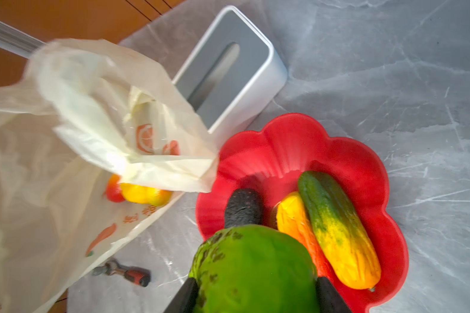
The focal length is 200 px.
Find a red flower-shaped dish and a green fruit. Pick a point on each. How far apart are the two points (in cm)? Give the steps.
Red flower-shaped dish: pixel (266, 158), depth ≈ 28.4 cm
Green fruit: pixel (254, 271), depth ≈ 7.8 cm
Difference across the image ≈ 5.6 cm
Depth difference = 28.4 - 7.8 = 20.6 cm
Total distance = √(difference across the image² + depth difference²) = √(5.6² + 20.6²) = 21.3 cm
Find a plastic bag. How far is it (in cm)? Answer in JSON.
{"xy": [95, 102], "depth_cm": 15.4}
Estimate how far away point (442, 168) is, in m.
0.214
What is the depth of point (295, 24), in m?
0.305
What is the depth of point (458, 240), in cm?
20.3
